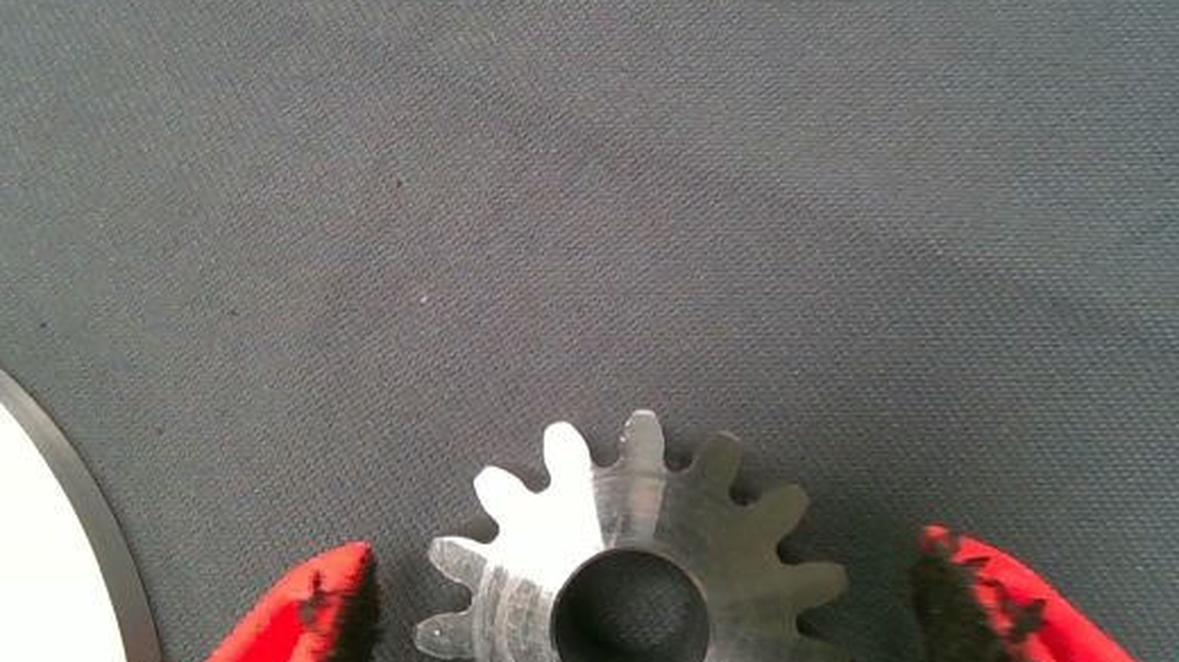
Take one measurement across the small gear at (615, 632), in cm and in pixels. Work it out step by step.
Actual span ~ 3.9 cm
Opposite edges: (416, 632), (799, 632)
Span in pixels = 799 - 416 = 383 px
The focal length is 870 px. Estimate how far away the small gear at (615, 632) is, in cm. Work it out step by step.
Depth = focal length * actual span / span in pixels = 870 * 3.9 / 383 = 8.9 cm
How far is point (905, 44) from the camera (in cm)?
11.3
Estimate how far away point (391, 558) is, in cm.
11.1
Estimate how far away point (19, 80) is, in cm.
12.0
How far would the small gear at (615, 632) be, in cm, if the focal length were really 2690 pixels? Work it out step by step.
Depth = focal length * actual span / span in pixels = 2690 * 3.9 / 383 = 27.4 cm
